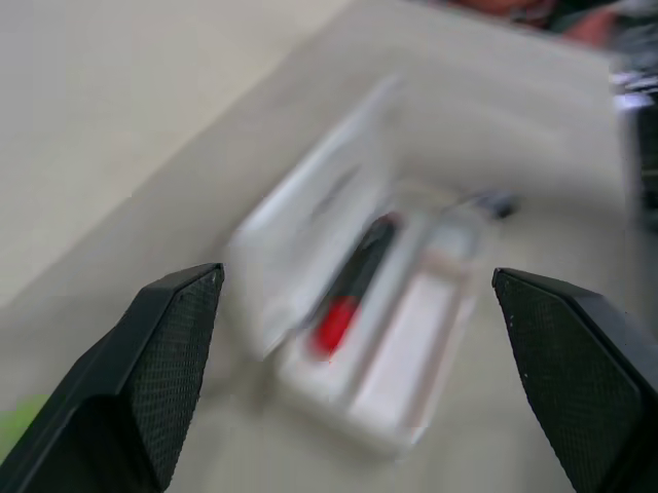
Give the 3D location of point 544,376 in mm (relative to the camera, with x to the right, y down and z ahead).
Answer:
(43, 26, 80)

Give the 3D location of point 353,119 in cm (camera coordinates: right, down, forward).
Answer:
(1.3, -7.0, 22.0)

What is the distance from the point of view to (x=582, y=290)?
77mm

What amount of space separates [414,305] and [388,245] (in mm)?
44

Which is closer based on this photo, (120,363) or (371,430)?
(120,363)

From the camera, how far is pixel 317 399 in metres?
0.201

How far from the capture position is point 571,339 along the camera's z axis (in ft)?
0.233

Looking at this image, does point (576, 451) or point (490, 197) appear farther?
point (490, 197)

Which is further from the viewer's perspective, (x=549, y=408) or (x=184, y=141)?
(x=184, y=141)

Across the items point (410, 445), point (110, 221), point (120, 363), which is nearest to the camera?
point (120, 363)

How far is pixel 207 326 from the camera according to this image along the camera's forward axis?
0.299ft

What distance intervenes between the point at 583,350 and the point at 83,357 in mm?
81

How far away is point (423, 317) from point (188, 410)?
188 mm

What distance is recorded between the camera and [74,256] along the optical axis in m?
0.252

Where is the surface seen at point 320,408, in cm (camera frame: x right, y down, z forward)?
(-0.4, 8.1, 20.2)

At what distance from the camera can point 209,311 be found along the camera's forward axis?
0.093 meters

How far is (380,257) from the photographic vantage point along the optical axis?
261mm

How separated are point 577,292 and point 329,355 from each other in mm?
160

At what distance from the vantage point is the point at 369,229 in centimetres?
27.5

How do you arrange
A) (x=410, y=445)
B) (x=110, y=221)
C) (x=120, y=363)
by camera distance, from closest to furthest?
(x=120, y=363)
(x=410, y=445)
(x=110, y=221)

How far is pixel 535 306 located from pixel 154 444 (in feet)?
0.249

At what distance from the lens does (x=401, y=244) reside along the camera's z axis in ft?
0.917
